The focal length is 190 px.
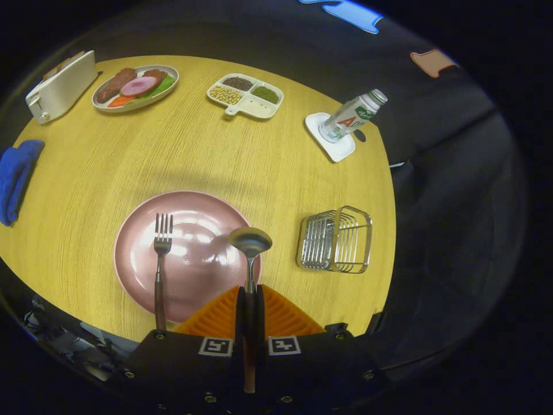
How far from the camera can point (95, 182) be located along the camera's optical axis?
0.630 ft

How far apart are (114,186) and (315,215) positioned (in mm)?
326

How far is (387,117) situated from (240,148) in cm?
59.9

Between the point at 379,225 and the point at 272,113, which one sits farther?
the point at 379,225

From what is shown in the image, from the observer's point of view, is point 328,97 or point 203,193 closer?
point 203,193

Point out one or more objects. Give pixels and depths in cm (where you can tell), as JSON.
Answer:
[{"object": "toaster", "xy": [61, 86]}, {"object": "wire holder", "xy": [335, 240]}, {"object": "table", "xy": [110, 173], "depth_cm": 20.7}, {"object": "blue cloth", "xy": [14, 180]}, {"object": "spoon", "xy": [250, 241]}, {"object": "coaster", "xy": [337, 151], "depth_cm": 42.4}]

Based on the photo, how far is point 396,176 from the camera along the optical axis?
0.707 m

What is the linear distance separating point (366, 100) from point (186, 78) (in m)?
0.420

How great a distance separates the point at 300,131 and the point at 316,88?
0.305 metres

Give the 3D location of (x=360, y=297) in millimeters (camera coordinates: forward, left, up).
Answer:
(348, -195, -225)

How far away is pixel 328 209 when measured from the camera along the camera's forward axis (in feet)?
1.195

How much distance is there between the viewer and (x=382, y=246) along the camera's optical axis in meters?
0.416

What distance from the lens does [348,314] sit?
0.324 metres

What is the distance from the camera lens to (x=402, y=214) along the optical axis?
0.667 m

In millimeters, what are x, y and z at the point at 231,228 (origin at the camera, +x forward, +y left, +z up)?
(259, 63, -34)

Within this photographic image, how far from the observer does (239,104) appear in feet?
1.097

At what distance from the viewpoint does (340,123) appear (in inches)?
14.42

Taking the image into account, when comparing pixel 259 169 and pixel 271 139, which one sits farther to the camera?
pixel 271 139
